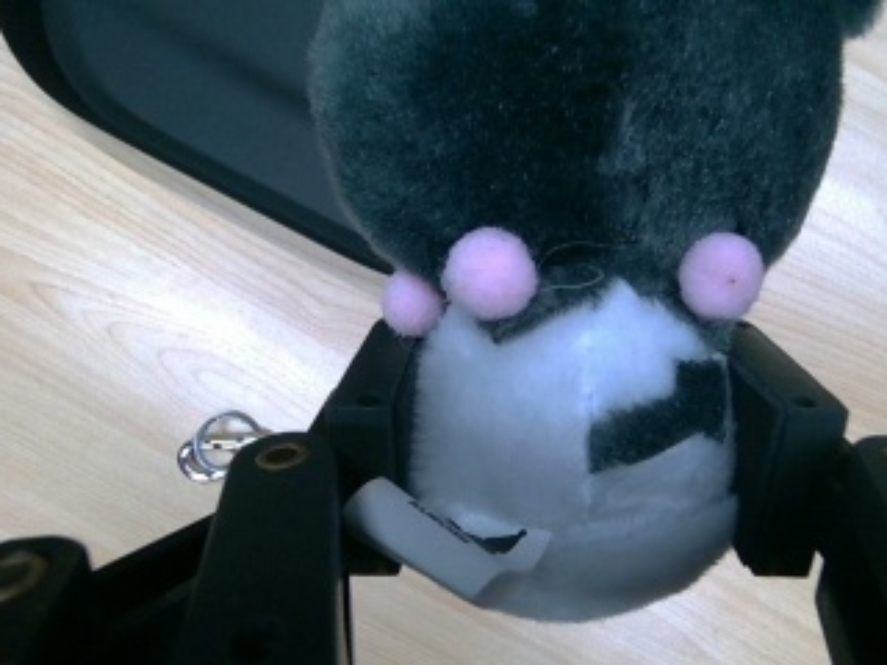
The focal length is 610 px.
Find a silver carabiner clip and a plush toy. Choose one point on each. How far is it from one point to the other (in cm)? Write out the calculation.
Silver carabiner clip: at (206, 453), depth ≈ 30.9 cm
Plush toy: at (577, 145), depth ≈ 7.0 cm
Difference across the image ≈ 18.4 cm
Depth difference = 30.9 - 7.0 = 23.9 cm
Straight-line distance = √(difference across the image² + depth difference²) = √(18.4² + 23.9²) = 30.2 cm
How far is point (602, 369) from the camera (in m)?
0.075
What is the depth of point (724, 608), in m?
0.300
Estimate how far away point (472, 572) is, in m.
0.070
